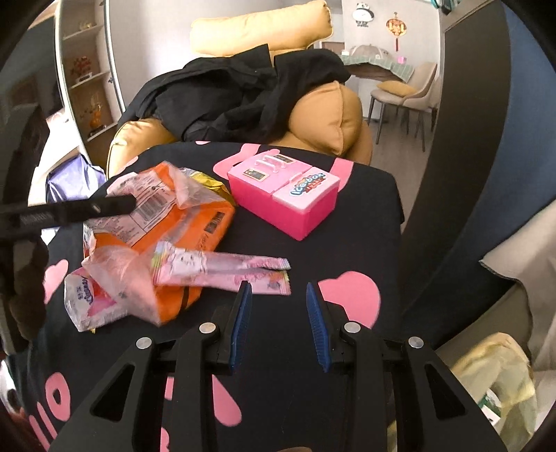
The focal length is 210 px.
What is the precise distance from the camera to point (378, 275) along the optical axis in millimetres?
190

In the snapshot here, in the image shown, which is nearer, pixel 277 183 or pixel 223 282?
pixel 223 282

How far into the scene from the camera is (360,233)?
22.9 centimetres

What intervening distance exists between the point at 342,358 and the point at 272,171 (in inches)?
7.93

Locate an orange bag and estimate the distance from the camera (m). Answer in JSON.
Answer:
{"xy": [195, 223], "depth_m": 0.201}

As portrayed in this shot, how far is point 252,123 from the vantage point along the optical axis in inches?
18.68

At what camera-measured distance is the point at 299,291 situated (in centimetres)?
18.4

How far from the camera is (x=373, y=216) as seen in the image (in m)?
0.25

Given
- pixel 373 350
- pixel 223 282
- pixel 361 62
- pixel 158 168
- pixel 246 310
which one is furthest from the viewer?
pixel 361 62

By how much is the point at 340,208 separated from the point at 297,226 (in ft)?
0.27

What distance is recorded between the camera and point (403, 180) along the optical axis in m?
1.30

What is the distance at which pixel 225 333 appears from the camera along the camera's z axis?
0.08m

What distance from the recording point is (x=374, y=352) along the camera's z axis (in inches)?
2.42

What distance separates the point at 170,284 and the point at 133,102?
706mm

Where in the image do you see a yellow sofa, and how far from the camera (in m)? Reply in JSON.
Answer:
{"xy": [330, 115], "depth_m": 0.344}

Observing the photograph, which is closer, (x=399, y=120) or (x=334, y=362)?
(x=334, y=362)

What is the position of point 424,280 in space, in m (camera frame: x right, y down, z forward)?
(0.314, 0.100, 0.377)

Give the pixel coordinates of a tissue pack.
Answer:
(87, 303)

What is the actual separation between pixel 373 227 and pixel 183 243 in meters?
0.20

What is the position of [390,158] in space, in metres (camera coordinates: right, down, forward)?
(0.932, -0.633, 1.533)

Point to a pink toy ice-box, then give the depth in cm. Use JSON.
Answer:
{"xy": [285, 195], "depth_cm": 20.6}
